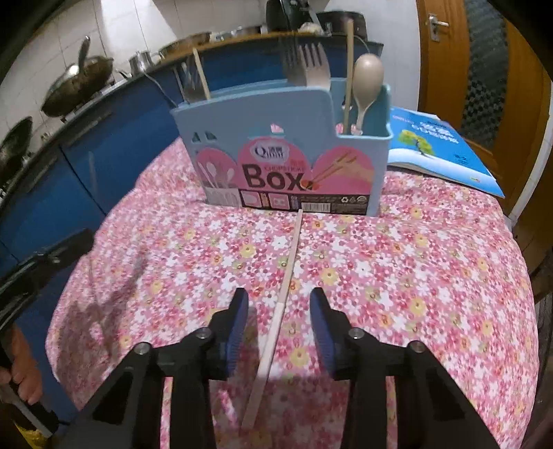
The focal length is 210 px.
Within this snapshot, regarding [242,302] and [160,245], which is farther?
[160,245]

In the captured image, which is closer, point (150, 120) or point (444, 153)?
point (444, 153)

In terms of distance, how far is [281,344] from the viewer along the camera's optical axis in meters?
0.124

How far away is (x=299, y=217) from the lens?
183 mm

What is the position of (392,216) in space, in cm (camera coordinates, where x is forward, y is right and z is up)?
(19.2, 11.7, 2.4)

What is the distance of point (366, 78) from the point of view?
12.9cm

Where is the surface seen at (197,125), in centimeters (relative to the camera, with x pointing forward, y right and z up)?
(15.3, -6.8, 9.8)

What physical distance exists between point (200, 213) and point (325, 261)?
0.457 ft

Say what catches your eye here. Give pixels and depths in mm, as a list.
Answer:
- blue book (439,151): 223 mm
- pale spoon (368,78): 128 mm
- table (431,276): 129 mm
- wooden chopstick (285,276): 152 mm

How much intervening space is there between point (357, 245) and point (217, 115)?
151 millimetres

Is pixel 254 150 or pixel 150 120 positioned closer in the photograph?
pixel 254 150

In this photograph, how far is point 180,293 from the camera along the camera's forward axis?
6.23 inches

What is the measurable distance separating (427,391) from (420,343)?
26mm

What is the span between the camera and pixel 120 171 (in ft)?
1.504

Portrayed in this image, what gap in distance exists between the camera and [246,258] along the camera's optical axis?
171 millimetres

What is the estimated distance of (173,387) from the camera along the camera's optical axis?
50 mm

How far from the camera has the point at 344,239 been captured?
167 mm

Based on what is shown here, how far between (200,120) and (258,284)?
0.142 metres
